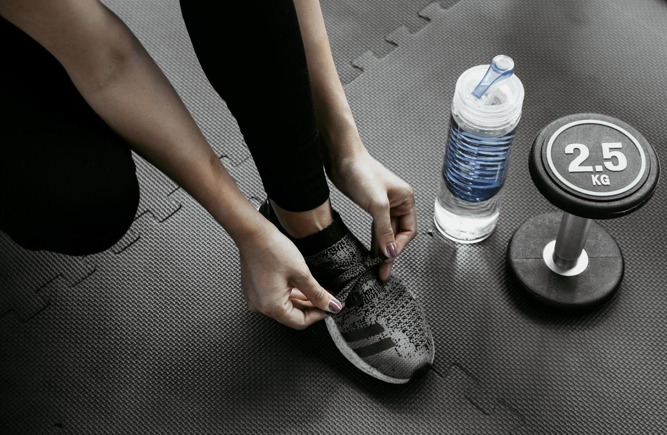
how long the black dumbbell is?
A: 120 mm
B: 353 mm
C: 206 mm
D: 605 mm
C: 206 mm

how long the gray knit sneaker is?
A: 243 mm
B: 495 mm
A: 243 mm

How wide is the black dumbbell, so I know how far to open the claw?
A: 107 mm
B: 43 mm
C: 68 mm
A: 107 mm

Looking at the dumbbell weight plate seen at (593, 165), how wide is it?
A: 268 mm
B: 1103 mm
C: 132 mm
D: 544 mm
C: 132 mm

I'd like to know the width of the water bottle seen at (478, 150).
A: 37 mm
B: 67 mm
B: 67 mm

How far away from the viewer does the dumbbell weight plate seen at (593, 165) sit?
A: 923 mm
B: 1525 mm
A: 923 mm

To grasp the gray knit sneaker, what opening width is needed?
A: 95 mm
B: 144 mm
A: 95 mm

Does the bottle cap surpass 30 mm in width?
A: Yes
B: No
A: Yes

